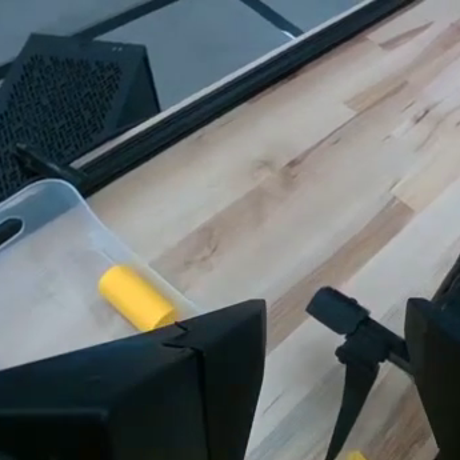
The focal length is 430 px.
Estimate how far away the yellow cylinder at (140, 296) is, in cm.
32.0
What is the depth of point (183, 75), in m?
1.731
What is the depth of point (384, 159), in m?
0.468
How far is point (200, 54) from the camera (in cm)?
180.6
